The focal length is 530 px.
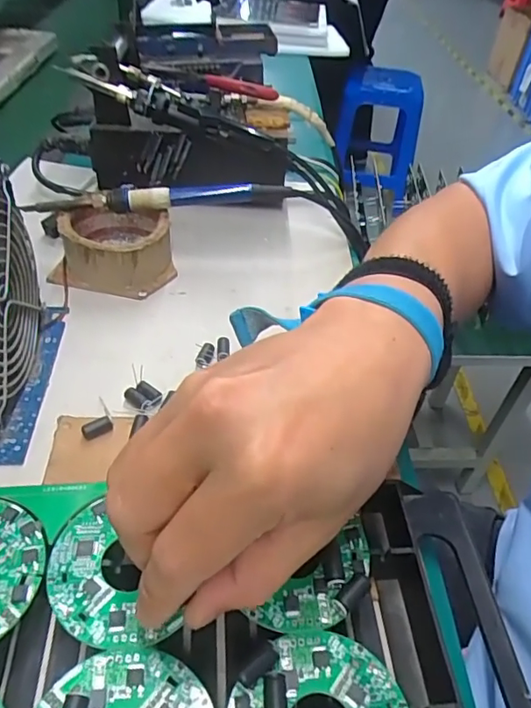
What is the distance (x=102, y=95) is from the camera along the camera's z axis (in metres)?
0.45

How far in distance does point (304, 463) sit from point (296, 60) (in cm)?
87.7

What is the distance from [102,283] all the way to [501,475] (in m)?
1.03

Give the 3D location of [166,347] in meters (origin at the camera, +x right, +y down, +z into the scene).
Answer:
(-0.070, -0.005, 0.376)

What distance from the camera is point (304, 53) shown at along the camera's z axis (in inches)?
35.15

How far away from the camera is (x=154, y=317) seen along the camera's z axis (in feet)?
1.31

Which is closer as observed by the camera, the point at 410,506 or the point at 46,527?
the point at 46,527

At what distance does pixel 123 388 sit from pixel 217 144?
24.5 cm

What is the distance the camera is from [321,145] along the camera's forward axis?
0.56m

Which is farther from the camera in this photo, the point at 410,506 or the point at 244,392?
the point at 410,506

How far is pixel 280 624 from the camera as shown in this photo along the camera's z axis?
220 millimetres

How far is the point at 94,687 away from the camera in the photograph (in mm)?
198

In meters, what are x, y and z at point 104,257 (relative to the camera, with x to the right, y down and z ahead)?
(-0.119, -0.072, 0.391)

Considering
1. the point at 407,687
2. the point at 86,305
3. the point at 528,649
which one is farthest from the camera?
the point at 86,305

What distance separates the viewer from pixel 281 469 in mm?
157

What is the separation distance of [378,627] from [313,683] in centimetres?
6.1

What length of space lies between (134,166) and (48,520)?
13.63 inches

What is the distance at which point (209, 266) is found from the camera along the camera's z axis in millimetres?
448

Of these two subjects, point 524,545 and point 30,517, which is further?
point 524,545

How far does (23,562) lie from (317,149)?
0.49 m

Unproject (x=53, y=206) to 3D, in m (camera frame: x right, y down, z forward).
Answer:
(-0.164, -0.114, 0.411)

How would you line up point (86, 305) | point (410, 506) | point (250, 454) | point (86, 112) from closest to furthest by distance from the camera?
point (250, 454) < point (410, 506) < point (86, 305) < point (86, 112)

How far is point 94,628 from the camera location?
0.695 ft
